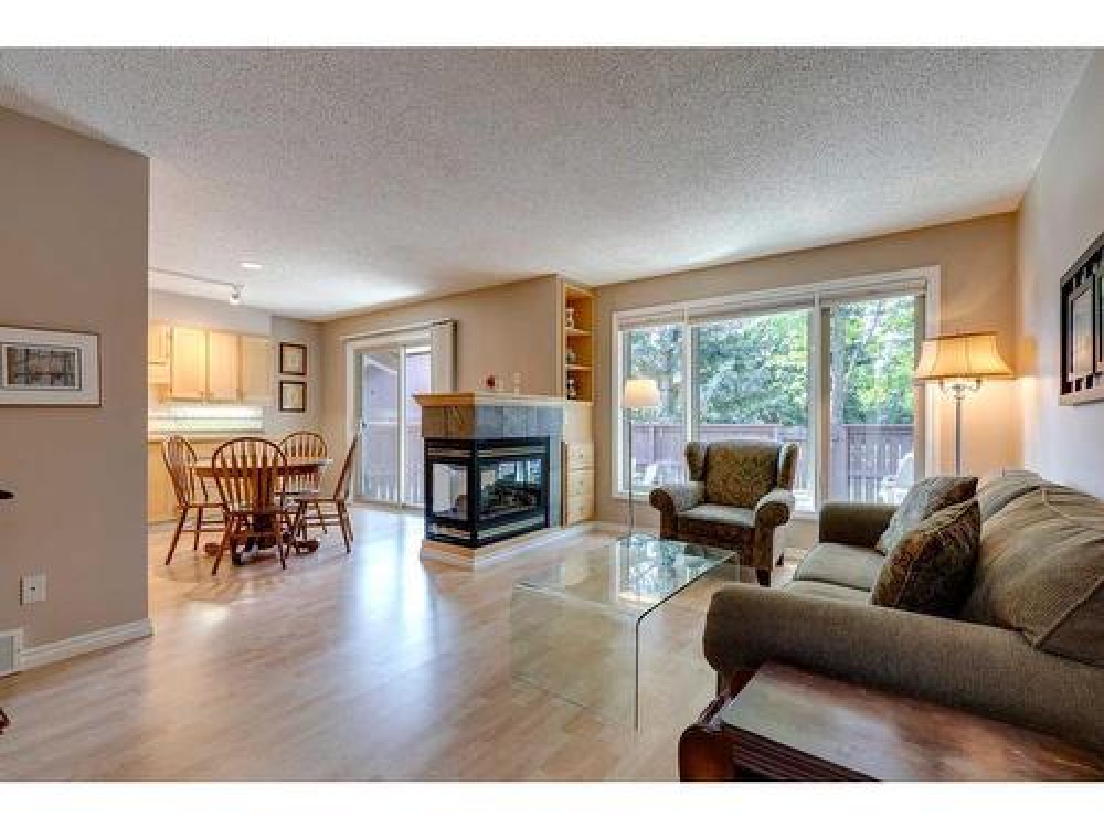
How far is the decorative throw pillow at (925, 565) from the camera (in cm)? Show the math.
Endpoints: (952, 505), (952, 617)
True size ≈ 29.1 cm
Apparent size = 617 - 505 = 112 px
Focal length ≈ 520 px
Depth = focal length * true size / apparent size = 520 * 29.1 / 112 = 135.1 cm
